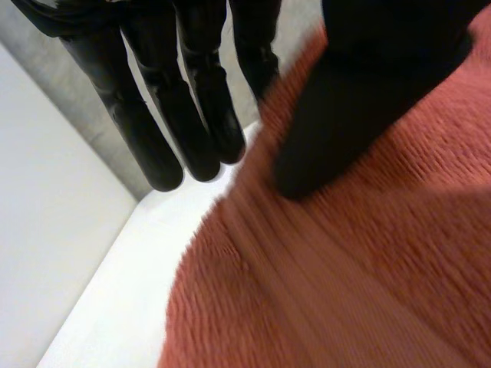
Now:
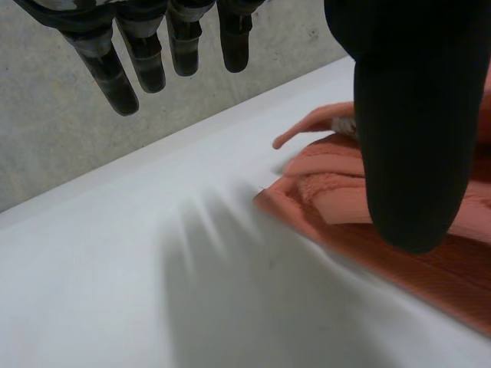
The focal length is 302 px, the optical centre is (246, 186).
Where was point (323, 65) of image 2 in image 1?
out of view
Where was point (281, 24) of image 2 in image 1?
out of view
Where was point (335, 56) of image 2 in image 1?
out of view
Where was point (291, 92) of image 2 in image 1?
out of view
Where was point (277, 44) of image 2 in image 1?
out of view
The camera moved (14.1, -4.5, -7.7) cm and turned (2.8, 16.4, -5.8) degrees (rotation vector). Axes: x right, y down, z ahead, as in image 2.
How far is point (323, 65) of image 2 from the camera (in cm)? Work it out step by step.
In image 1: out of view, so can't triangulate
Depth ~ 69.3 cm
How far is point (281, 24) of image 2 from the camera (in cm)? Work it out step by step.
In image 1: out of view, so can't triangulate
Depth ~ 63.5 cm
